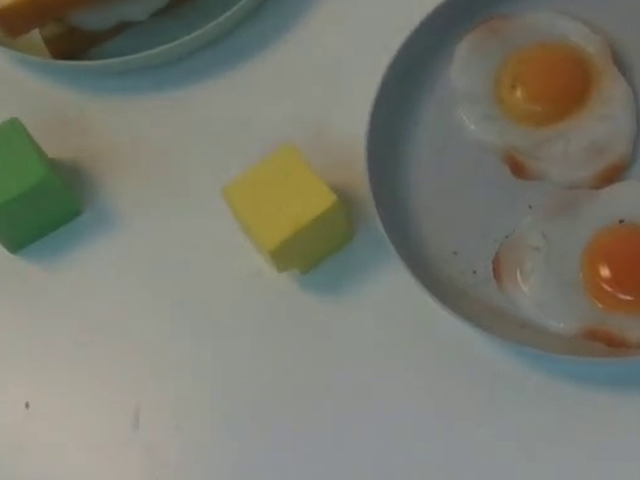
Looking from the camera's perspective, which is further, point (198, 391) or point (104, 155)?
point (104, 155)

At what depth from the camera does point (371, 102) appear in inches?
19.61

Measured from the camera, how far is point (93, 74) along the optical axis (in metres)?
0.53

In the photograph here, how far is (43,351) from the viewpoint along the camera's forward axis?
0.48 m

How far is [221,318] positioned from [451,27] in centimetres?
15.6

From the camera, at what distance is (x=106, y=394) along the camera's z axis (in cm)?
46.2

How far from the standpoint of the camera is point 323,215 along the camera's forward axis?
44.1cm

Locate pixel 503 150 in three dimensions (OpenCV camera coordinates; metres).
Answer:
(0.075, -0.036, 0.469)

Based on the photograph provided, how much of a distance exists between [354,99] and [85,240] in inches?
5.10

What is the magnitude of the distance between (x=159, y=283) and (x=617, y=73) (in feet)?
0.68

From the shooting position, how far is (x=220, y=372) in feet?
1.50

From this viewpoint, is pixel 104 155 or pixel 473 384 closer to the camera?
pixel 473 384

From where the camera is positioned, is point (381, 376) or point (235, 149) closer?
point (381, 376)

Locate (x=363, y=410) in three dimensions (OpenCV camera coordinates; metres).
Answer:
(0.017, 0.066, 0.441)

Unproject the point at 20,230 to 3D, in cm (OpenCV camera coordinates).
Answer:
(-12.4, -0.4, 48.8)

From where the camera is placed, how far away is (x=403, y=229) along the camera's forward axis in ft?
1.52

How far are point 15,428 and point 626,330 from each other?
24.3cm

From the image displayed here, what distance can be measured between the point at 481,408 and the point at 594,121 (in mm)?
127

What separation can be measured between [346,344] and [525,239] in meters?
0.08

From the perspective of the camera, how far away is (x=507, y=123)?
0.47m

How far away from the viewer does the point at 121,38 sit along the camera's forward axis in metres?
0.53
